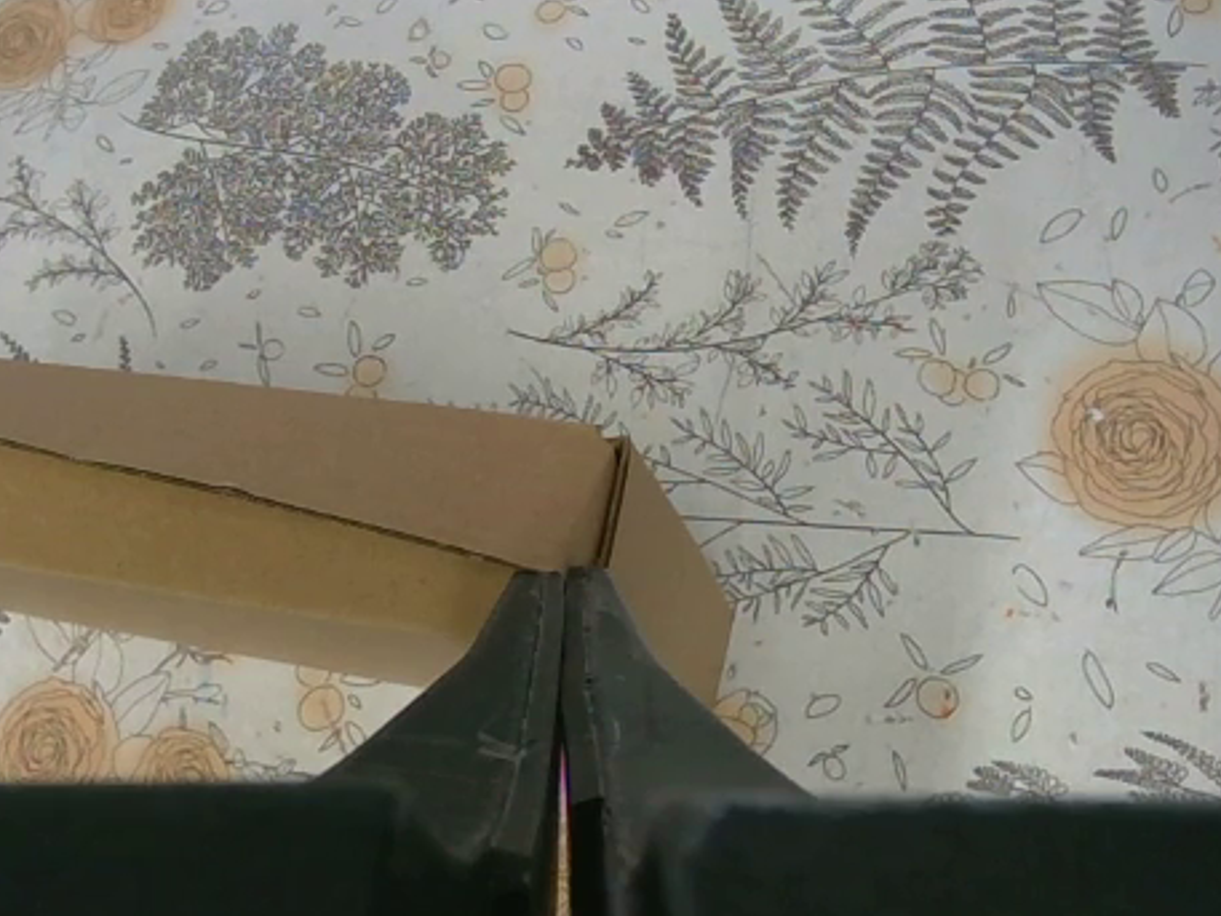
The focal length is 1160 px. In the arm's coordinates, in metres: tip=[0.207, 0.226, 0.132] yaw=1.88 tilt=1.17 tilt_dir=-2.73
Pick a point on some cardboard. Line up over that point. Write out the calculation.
Cardboard: at (297, 527)
Going straight down, the gripper lands at: (704, 687)
Offset right in the image ≈ -0.037 m
Offset up in the image ≈ 0.011 m
Image right, in the arm's axes = (cos(yaw), sin(yaw)) = (cos(1.88), sin(1.88)) = (-0.304, 0.953)
Image up, in the arm's axes = (-sin(yaw), cos(yaw)) = (-0.953, -0.304)
Move = offset right · image right + offset up · image up = -0.037 · (-0.304, 0.953) + 0.011 · (-0.953, -0.304) = (0.001, -0.039) m
Target = tip + move = (0.207, 0.226) + (0.001, -0.039) = (0.208, 0.187) m
Length of the move = √(0.001² + (-0.039)²) = 0.039 m
Lined up before the move (within 0.02 m)? 0.039 ≥ 0.02, so no
